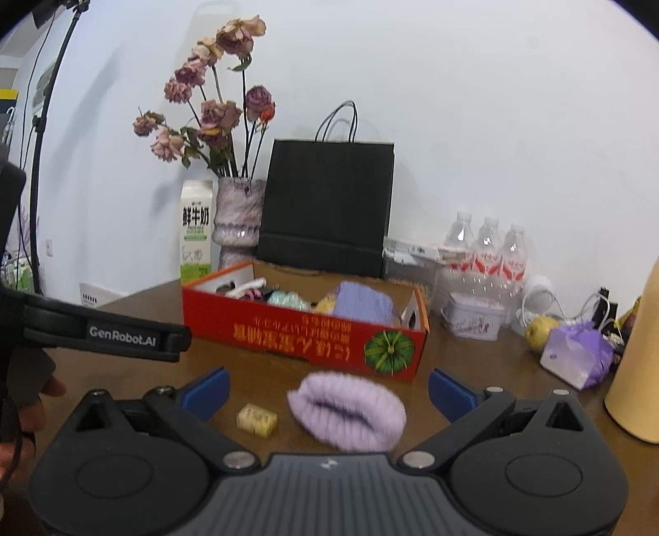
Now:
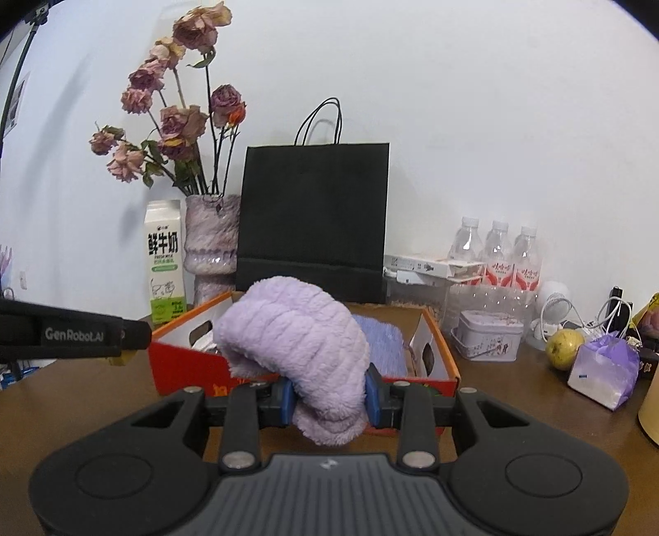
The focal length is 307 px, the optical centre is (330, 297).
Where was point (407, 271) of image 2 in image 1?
[403, 253]
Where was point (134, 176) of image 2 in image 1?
[174, 157]
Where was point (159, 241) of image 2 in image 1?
[192, 214]
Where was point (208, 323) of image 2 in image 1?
[231, 283]
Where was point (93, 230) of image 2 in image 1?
[126, 204]
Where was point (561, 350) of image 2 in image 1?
[537, 334]
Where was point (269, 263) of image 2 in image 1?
[287, 239]
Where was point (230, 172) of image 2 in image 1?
[258, 160]
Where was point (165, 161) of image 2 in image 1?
[201, 146]
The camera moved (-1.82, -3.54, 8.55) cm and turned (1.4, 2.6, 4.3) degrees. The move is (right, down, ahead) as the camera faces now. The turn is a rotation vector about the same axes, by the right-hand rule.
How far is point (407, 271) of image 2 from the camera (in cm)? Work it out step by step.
Match in image 1: (403, 253)
Lens distortion: small
Corrected for the turn = (403, 253) rotated by (-1.4, -2.6, -4.3) degrees = (385, 256)
Shift in x = 385 - 407 = -22 px
Pixels from centre = 385 - 330 = 55 px
Depth = (focal length * move right - pixels from centre * move ahead) / shift = (307 * (-1.82) - 55 * 8.55) / (-22) = (-558.74 - 470.25) / (-22) = -1028.99 / (-22) = 46.8 cm
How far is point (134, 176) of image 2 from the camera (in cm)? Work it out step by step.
Match in image 1: (174, 157)
Lens distortion: too large to triangulate
Depth by eye ~ 43.9 cm
